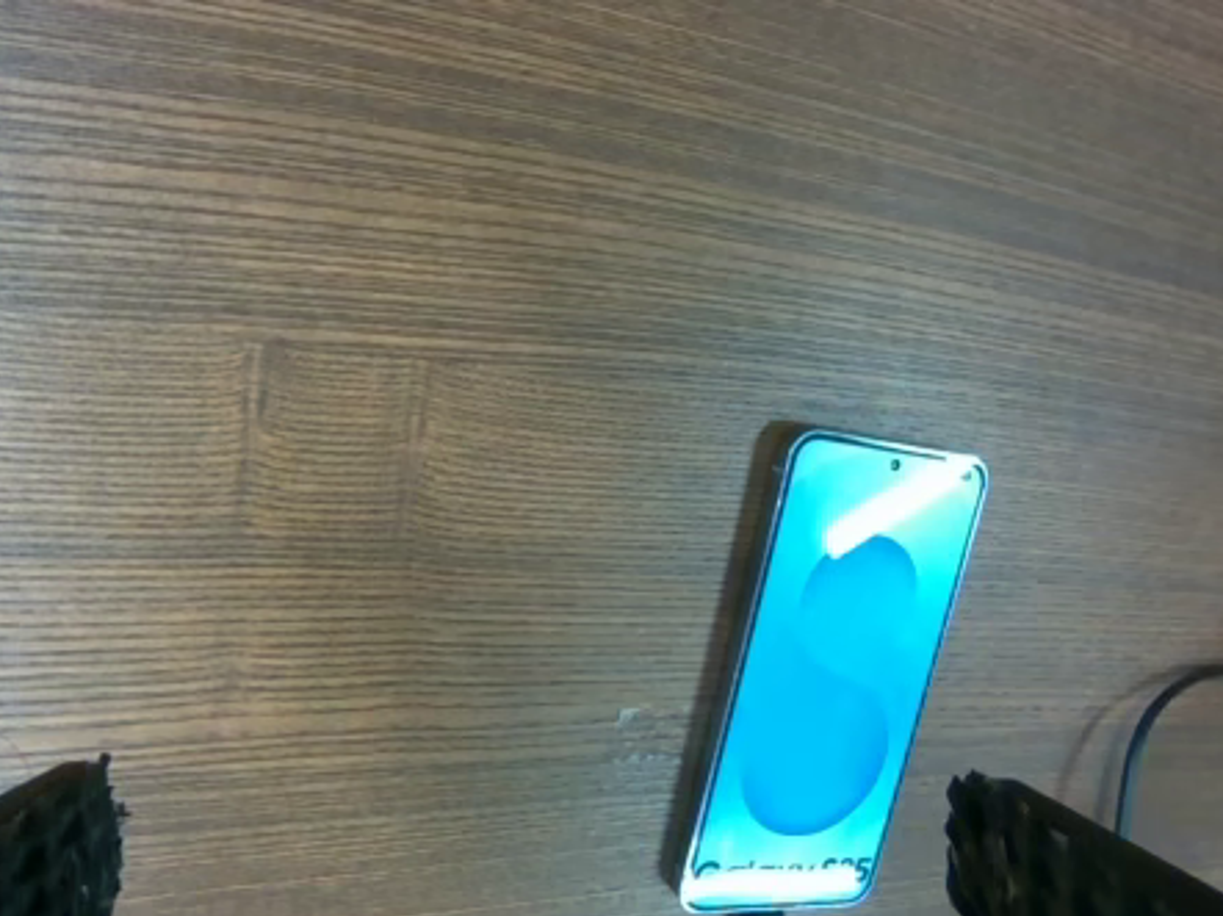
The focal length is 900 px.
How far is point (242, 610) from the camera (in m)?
0.21
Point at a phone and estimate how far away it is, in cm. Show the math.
Location: (867, 535)
Endpoints: (781, 908), (887, 444)
Size in the image = √((887 - 781)² + (908 - 444)²) = 476 px
True size ≈ 14.4 cm
Depth = focal length × true size / size in the image = 900 × 14.4 / 476 = 27.2 cm
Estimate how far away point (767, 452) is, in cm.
24.5
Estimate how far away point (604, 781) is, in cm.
25.1
